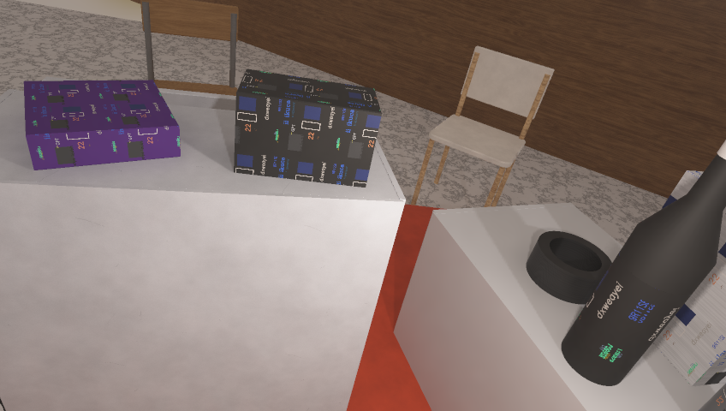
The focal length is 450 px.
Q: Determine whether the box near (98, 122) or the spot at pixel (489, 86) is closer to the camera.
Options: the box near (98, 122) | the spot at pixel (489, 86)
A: the box near (98, 122)
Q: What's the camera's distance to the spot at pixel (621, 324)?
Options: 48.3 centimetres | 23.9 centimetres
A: 48.3 centimetres
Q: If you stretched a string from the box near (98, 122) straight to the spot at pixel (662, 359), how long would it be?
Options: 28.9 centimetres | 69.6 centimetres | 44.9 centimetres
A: 69.6 centimetres
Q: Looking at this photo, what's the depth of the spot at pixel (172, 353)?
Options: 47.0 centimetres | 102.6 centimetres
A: 47.0 centimetres
